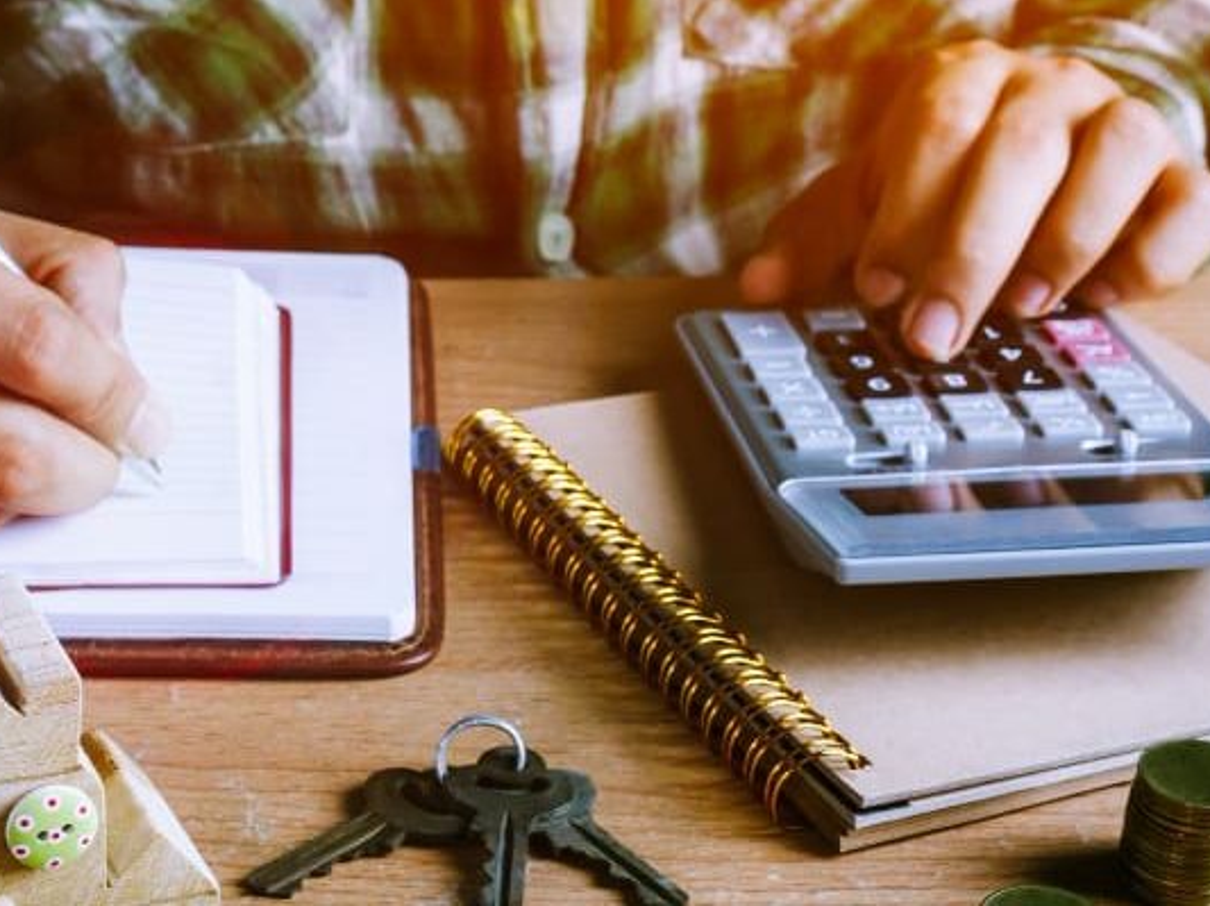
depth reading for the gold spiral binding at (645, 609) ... 62.8 centimetres
